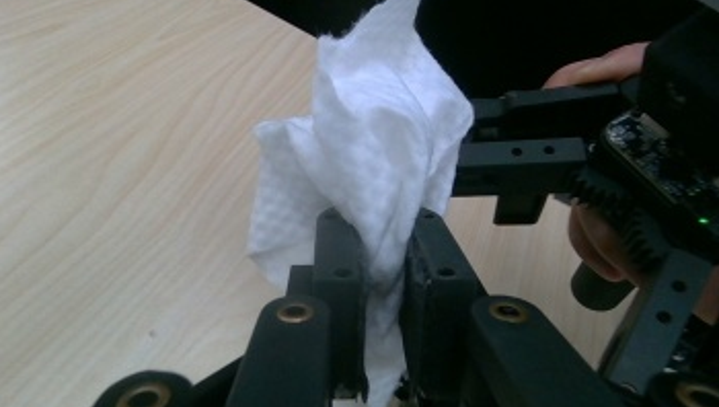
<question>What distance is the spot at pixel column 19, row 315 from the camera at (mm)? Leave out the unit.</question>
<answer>191</answer>
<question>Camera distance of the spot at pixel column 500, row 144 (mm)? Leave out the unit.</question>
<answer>154</answer>
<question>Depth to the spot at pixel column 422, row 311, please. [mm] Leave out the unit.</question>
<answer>79</answer>
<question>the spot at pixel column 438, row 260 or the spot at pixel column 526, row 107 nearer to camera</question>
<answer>spot at pixel column 438, row 260</answer>
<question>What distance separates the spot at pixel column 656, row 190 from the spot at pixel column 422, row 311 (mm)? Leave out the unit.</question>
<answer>94</answer>
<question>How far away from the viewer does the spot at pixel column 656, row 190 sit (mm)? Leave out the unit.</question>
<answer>133</answer>
